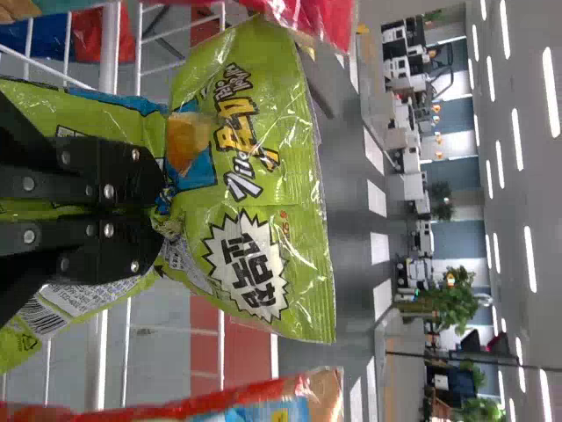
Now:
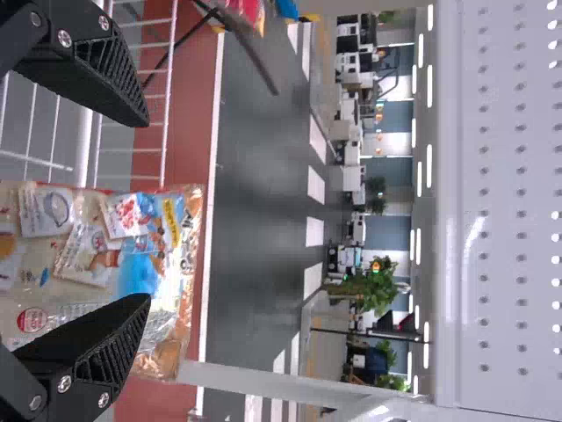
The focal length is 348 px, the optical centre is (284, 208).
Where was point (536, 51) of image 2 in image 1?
out of view
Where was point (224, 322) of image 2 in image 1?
[295, 355]
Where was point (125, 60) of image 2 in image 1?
moved
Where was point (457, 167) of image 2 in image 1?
out of view
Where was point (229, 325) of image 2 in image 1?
[301, 358]
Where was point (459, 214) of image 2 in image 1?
out of view
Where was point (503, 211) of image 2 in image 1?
out of view
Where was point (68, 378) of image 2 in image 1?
on the gripper
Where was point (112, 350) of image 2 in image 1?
on the gripper
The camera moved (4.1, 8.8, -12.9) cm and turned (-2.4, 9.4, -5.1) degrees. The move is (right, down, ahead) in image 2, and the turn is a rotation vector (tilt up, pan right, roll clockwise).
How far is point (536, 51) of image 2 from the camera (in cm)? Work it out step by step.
Match in image 1: out of view, so can't triangulate
Depth ≈ 25.9 cm
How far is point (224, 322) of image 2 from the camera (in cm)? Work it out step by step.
Match in image 1: (295, 355)
Lens distortion: small
Corrected for the turn = (295, 355) rotated by (2.4, -9.4, 5.1) degrees = (226, 338)
Disparity in y = 338 - 322 = 16 px
Pixels from centre = 338 - 208 = 130 px
Depth = (focal length × move down - pixels from centre × move ahead) / disparity = (348 × 8.8 - 130 × (-12.9)) / 16 = (3062.4 - (-1677)) / 16 = 4739.4 / 16 = 296.2 cm
